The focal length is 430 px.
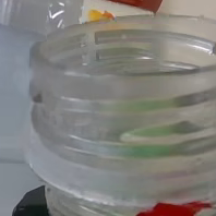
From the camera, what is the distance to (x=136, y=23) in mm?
81

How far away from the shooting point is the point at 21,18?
46.1 centimetres

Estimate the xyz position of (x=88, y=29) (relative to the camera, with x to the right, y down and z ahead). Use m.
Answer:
(-0.003, -0.014, 0.077)

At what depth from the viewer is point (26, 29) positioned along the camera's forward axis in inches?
18.33

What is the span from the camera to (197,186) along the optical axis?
59 mm

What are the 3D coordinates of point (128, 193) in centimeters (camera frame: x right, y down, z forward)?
(0.3, 1.2, 5.9)

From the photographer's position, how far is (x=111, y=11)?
462 mm

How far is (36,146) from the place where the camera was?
2.57 inches

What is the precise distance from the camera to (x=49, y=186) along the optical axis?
66 millimetres

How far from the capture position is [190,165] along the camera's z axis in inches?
2.28
